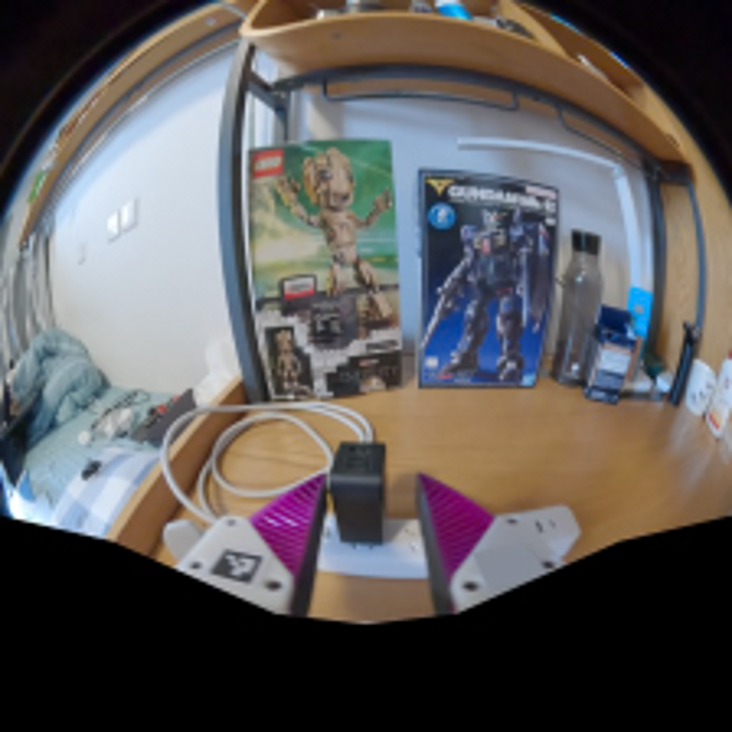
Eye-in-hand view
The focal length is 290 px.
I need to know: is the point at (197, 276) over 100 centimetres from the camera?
No.
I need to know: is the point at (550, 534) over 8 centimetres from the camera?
Yes.
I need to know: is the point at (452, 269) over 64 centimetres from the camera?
No.
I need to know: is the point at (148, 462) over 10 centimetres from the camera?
Yes.
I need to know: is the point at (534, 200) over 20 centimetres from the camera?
Yes.
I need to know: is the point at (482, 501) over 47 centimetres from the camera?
No.
